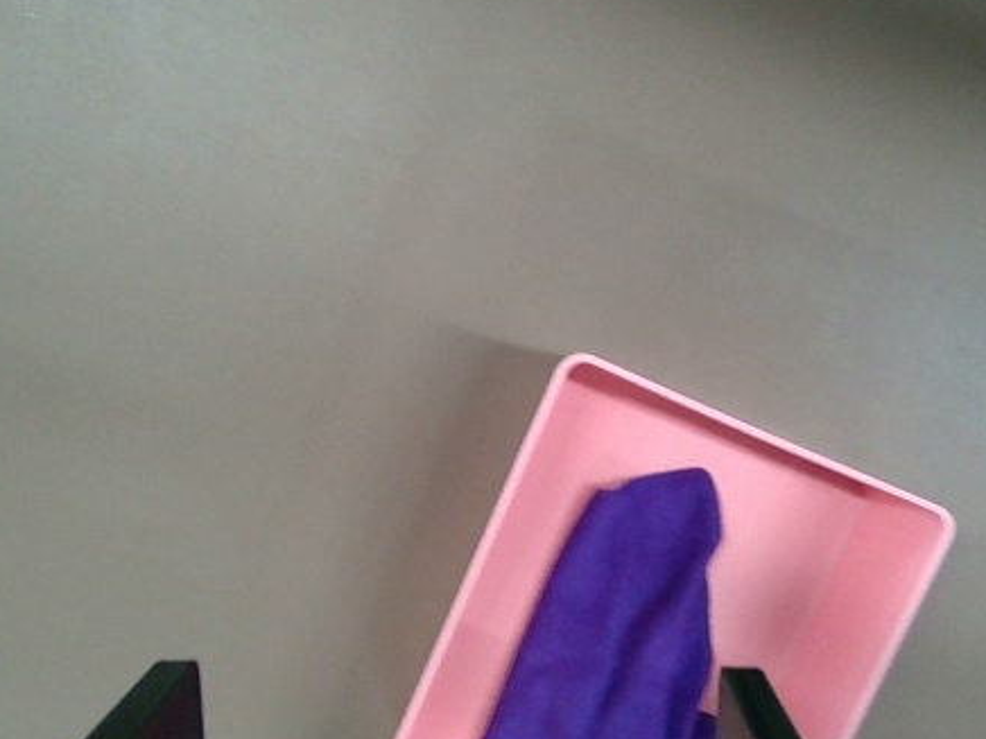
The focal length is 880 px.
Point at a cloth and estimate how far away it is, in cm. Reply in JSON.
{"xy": [600, 731], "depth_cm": 57.6}
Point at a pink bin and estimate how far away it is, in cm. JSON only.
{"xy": [831, 554], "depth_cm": 58.6}
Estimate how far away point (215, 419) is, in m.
0.58
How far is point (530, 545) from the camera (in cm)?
59.0
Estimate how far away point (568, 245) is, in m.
0.57
